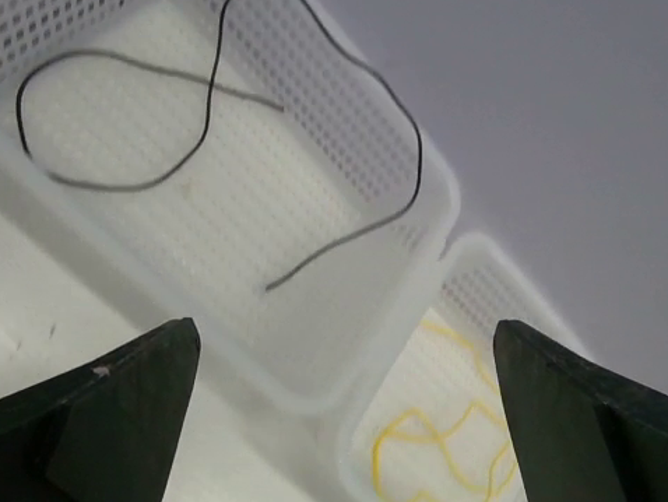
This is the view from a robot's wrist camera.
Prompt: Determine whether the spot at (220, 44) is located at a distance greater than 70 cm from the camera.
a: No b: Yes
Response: a

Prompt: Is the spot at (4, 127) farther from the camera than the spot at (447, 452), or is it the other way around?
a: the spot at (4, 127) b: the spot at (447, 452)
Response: b

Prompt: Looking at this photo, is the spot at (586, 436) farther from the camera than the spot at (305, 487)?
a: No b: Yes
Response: a

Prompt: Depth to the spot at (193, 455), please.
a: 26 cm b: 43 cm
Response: b

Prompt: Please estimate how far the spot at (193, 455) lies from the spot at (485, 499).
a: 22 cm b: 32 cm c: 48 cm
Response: b

